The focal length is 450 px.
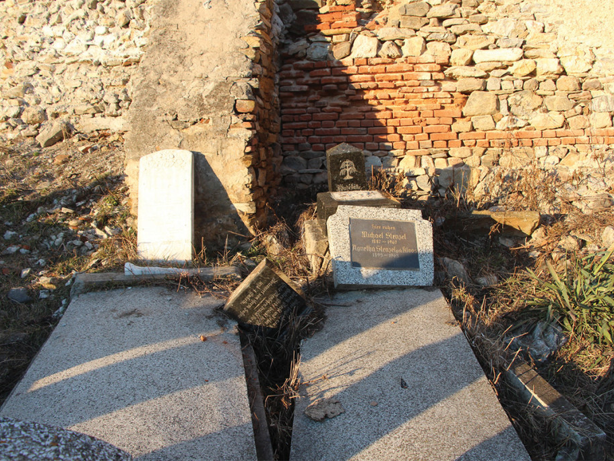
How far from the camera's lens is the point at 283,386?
2.60m

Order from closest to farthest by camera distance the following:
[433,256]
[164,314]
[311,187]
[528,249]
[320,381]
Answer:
[320,381] → [164,314] → [433,256] → [528,249] → [311,187]

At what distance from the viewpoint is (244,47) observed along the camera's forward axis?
4.40m

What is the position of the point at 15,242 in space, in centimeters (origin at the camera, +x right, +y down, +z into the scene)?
(-266, 11, 424)

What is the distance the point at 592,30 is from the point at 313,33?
3.09 meters

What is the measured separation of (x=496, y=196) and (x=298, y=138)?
234 cm

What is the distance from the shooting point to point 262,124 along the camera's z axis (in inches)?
185

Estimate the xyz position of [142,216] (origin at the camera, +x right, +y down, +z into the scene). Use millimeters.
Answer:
(-1477, -128, 4142)

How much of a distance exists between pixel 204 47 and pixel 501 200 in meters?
3.49

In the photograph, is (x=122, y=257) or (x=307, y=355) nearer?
(x=307, y=355)

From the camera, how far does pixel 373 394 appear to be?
2444 mm

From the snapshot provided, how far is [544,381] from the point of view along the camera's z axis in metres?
2.67

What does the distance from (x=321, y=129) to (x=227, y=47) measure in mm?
1421

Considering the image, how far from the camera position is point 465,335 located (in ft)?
9.55

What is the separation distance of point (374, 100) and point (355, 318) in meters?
2.98

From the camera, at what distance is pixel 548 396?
2.54 metres

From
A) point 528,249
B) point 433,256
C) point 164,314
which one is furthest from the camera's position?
point 528,249

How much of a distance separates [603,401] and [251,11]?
171 inches

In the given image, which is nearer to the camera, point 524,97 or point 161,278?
point 161,278

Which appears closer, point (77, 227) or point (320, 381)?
point (320, 381)

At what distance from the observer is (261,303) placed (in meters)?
3.11

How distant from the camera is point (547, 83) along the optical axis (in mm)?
5013

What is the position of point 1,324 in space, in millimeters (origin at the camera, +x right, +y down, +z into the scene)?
(-2187, 672, 3336)
